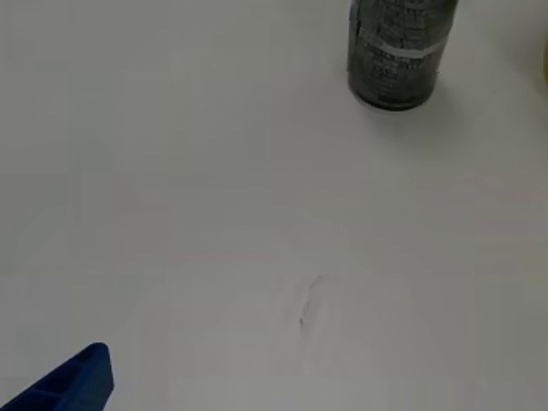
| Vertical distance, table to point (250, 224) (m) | 0.000 |
